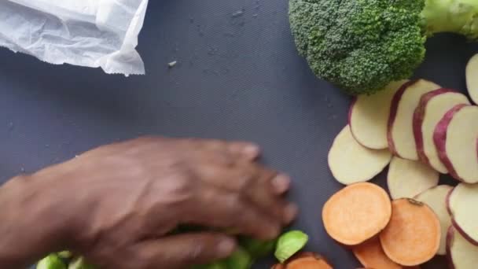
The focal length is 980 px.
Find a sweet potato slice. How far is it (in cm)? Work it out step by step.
Position in the image: (430, 121)
Endpoints: (424, 162), (441, 89)
Size in the image = √((441 − 424)² + (162 − 89)²) = 75 px
Physical size ≈ 6.0 cm
Depth = focal length × physical size / size in the image = 980 × 6.0 / 75 = 78.4 cm
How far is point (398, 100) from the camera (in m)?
0.786
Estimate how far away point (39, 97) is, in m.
0.822
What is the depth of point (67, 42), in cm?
80.5
